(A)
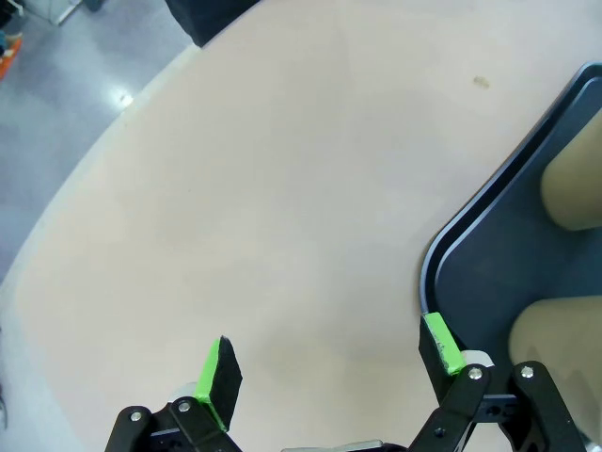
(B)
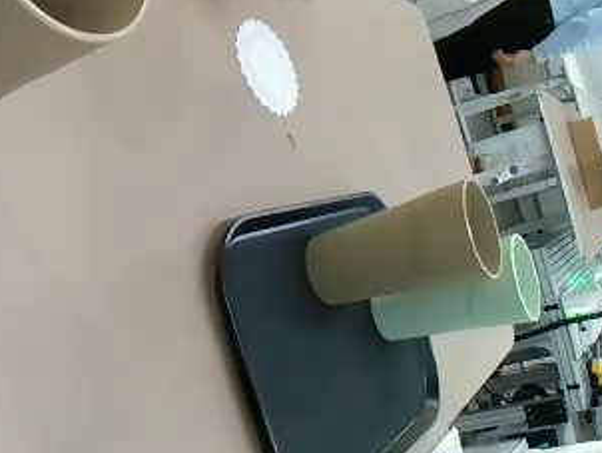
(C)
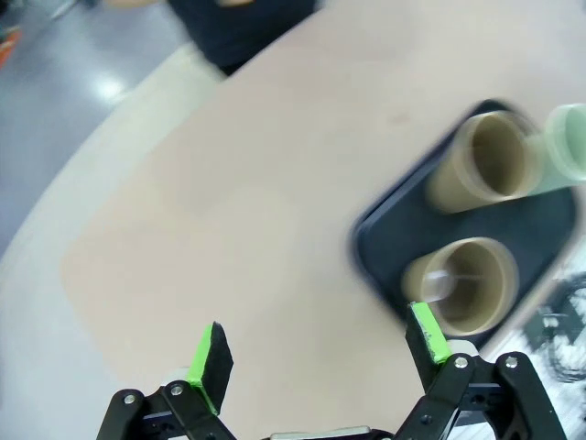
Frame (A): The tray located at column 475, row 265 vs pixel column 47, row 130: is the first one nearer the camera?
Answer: Yes.
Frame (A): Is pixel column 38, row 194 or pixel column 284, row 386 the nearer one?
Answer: Pixel column 284, row 386.
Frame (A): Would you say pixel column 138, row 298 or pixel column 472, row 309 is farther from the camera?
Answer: Pixel column 138, row 298.
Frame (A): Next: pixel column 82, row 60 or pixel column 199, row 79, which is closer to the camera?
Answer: Pixel column 199, row 79.
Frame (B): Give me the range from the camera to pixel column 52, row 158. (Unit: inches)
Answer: 16.8 in.
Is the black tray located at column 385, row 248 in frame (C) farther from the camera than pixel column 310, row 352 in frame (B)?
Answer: No.
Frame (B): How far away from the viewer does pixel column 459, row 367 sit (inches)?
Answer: 35.6 in.
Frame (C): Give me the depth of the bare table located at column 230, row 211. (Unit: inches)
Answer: 18.7 in.
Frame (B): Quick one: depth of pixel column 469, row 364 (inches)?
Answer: 36.9 in.
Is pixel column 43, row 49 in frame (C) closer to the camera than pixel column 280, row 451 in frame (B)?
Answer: No.
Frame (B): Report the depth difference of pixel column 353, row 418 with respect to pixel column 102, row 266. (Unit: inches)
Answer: 7.9 in.
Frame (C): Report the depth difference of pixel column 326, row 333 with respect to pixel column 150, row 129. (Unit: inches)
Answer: -42.9 in.
